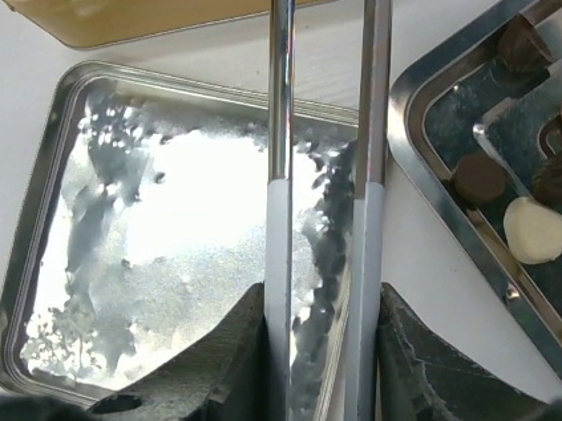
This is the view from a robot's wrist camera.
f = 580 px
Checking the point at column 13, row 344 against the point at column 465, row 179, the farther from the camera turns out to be the point at column 13, row 344.
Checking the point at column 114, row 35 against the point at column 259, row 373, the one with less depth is the point at column 259, row 373.
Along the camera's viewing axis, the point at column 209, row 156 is 31 cm out.
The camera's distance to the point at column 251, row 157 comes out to 31 cm.
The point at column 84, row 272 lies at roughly 32 cm from the camera.
